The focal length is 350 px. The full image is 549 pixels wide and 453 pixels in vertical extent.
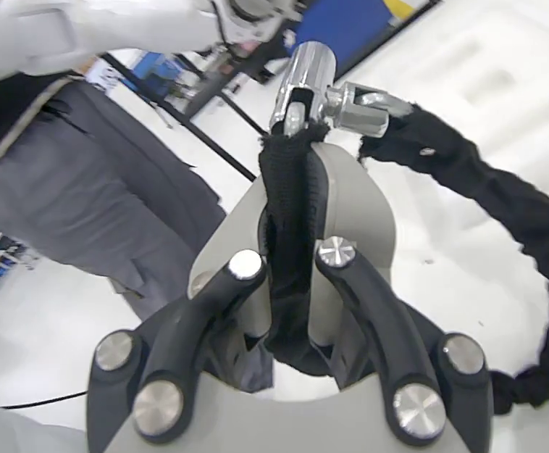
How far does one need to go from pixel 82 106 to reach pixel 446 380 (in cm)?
89.6

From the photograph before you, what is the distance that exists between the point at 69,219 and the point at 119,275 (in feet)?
0.559

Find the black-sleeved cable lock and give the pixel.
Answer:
(547, 236)

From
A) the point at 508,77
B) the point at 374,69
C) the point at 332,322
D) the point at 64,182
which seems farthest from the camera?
the point at 64,182

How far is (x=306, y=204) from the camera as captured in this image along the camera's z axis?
0.103 metres

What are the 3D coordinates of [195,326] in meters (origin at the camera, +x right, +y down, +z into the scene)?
(-0.016, 0.020, 0.077)

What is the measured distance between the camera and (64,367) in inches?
89.26

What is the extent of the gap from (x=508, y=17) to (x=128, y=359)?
20.85 inches

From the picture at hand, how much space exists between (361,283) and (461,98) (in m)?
0.393

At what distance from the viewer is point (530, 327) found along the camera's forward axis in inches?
10.14

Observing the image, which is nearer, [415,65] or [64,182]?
[415,65]

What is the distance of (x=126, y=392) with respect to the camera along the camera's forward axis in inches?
2.85

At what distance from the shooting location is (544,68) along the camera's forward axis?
30.5 cm

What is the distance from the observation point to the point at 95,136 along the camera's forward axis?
793mm

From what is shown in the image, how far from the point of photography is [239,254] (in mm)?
91

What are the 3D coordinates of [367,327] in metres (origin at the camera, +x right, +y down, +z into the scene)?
(0.019, 0.020, 0.072)

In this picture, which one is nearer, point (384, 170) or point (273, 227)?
point (273, 227)

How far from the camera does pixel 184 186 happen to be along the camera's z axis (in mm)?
940
